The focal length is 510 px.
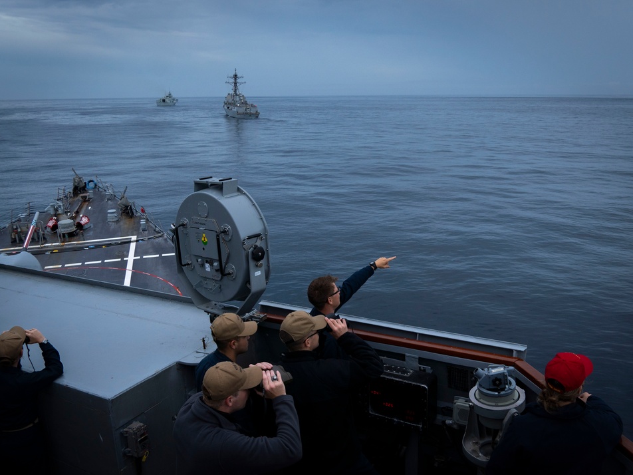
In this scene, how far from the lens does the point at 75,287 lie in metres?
6.36

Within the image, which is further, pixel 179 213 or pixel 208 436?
pixel 179 213

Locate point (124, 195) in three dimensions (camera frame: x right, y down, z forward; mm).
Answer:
(-11556, -2495, 30829)

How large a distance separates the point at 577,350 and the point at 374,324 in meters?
16.7

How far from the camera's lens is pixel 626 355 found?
59.5ft

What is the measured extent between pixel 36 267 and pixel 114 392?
20.5 feet

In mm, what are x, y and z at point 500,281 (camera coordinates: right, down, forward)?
(8802, 2117, 24578)

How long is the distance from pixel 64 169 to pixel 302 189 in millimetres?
35547

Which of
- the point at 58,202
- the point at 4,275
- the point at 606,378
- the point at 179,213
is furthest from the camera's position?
the point at 58,202

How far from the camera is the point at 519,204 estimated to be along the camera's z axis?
40312 mm

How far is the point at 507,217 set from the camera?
36.0 metres

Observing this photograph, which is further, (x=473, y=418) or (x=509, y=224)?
(x=509, y=224)

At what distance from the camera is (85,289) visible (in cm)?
626

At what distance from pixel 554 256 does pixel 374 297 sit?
11.3 meters

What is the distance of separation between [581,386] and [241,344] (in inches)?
88.5

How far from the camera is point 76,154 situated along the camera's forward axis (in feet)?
259

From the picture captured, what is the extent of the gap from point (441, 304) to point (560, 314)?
4.77 meters

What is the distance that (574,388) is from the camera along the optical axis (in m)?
2.86

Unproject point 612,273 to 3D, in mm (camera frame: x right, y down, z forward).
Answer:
(14598, 1757, 25359)

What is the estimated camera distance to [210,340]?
4887 mm

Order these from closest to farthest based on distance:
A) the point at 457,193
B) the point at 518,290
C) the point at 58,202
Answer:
the point at 518,290 < the point at 58,202 < the point at 457,193

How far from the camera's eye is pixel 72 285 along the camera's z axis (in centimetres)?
642

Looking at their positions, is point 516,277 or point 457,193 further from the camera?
point 457,193
